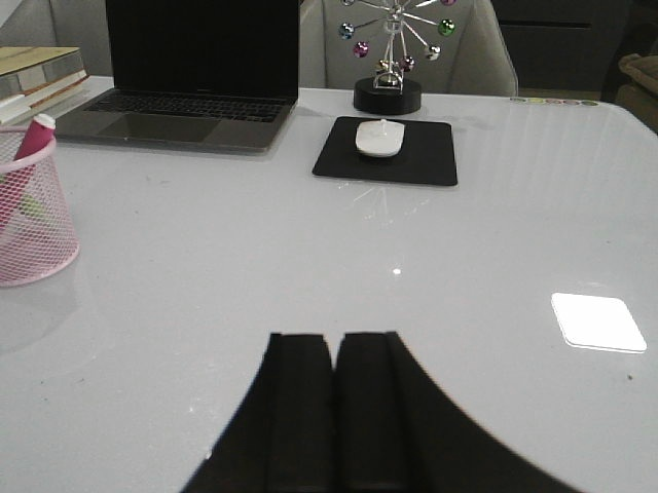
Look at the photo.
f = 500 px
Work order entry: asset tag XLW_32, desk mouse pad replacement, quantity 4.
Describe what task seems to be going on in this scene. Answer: The gripper is over a mostly clear desk and isn't holding anything visible, so the exact task isn't clear.
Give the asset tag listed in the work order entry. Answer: XLW_32
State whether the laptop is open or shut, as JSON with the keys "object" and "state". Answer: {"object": "laptop", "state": "open"}
closer one? the spot at <92, 65> / the spot at <429, 258> Answer: The spot at <429, 258>.
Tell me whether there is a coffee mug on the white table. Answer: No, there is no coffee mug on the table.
